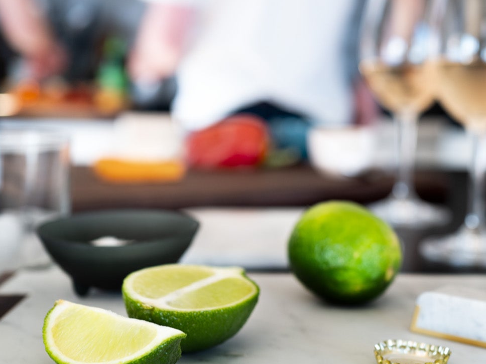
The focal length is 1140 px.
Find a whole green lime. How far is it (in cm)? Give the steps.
Location: (343, 252)
Edges: (290, 232), (396, 273)
Size in the image = √((396 - 290)² + (273 - 232)²) = 114 px
Actual size ≈ 5.9 cm
Distance = focal length · actual size / size in the image = 1140 · 5.9 / 114 = 59.0 cm
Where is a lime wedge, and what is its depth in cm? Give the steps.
Location: (108, 345)
Edges: (41, 331), (177, 359)
Size in the image = √((177 - 41)² + (359 - 331)²) = 139 px
Actual size ≈ 5.6 cm
Distance = focal length · actual size / size in the image = 1140 · 5.6 / 139 = 45.9 cm
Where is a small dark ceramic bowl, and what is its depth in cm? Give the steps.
Location: (116, 259)
Edges: (46, 250), (196, 232)
Size in the image = √((196 - 46)² + (250 - 232)²) = 151 px
Actual size ≈ 8.0 cm
Distance = focal length · actual size / size in the image = 1140 · 8.0 / 151 = 60.4 cm
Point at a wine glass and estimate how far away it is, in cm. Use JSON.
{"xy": [482, 87], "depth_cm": 83.0}
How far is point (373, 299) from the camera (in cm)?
60.6
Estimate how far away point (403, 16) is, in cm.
94.2
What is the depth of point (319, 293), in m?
0.601
